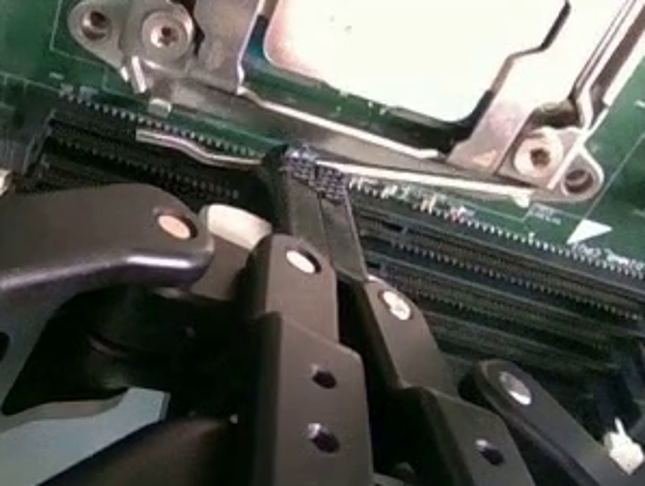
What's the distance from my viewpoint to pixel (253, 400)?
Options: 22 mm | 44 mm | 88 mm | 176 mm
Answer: 88 mm
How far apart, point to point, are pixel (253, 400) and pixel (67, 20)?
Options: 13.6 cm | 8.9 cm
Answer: 8.9 cm
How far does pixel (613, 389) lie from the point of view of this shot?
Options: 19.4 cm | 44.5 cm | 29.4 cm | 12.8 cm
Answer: 19.4 cm
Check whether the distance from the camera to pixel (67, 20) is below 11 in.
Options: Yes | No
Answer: Yes
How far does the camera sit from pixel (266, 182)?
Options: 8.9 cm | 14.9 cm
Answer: 14.9 cm
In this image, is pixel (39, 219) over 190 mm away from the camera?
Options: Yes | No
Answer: No
